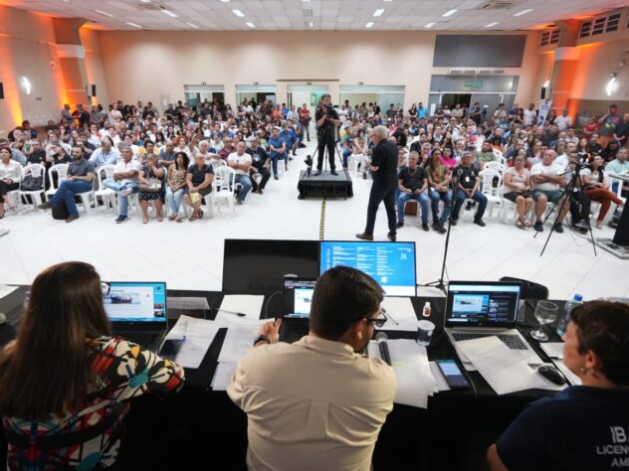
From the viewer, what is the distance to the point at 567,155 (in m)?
6.82

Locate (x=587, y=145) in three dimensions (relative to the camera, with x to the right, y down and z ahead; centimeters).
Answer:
(739, -244, 1066)

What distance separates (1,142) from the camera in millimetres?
7415

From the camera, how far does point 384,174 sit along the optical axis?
5024mm

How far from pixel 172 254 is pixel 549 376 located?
4.19 m

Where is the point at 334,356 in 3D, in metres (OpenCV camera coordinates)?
(0.06, 0.36, 1.13)

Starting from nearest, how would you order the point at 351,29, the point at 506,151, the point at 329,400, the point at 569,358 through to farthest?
1. the point at 329,400
2. the point at 569,358
3. the point at 506,151
4. the point at 351,29

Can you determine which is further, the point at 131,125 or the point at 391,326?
the point at 131,125

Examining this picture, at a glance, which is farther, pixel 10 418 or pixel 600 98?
pixel 600 98

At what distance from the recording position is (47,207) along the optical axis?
21.6ft

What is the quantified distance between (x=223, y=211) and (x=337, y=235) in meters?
2.20

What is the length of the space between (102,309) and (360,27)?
54.6ft

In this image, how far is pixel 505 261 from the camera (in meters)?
4.82

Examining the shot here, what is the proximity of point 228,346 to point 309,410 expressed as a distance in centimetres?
93

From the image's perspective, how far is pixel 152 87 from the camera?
17.0m

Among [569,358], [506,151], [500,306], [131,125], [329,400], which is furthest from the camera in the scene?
[131,125]

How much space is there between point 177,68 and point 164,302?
1746cm

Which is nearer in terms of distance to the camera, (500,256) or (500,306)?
(500,306)

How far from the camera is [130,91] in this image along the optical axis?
1706 cm

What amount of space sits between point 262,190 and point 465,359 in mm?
6322

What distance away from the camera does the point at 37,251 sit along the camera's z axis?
4855mm

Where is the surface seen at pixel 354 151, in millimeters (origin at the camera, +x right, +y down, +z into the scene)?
(1023, -2156, 9916)

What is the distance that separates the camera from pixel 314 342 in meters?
1.16
